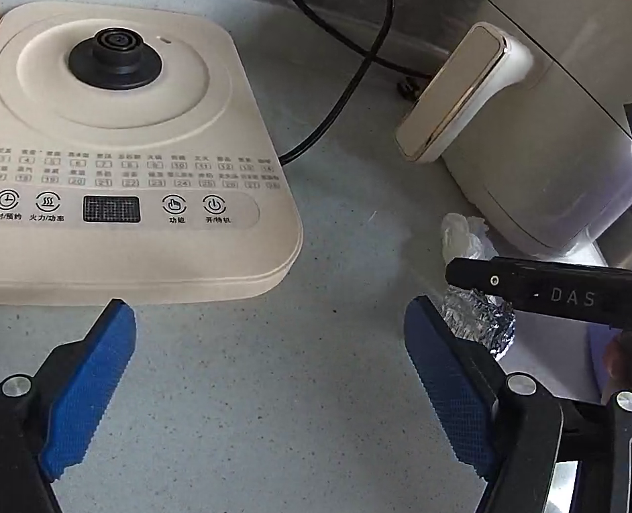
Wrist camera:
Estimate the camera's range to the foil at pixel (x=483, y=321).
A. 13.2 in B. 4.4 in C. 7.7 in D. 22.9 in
C
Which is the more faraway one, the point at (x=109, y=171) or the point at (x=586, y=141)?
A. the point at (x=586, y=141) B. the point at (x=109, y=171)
A
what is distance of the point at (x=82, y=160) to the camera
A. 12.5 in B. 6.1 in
B
